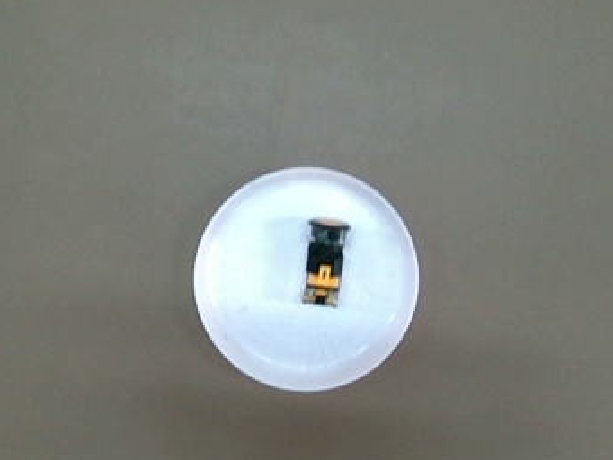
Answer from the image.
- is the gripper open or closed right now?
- i can't tell, because no part of the gripper is visible in the photo.
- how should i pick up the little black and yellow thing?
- grip it gently by its sides, since it's small and might have delicate parts.
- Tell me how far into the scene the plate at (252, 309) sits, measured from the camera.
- About 59.0cm.
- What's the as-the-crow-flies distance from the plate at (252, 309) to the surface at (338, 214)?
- About 10.9cm.
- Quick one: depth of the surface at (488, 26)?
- About 58.3cm.
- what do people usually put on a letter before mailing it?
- a postage stamp
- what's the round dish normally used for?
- it's normally used for holding or serving food.
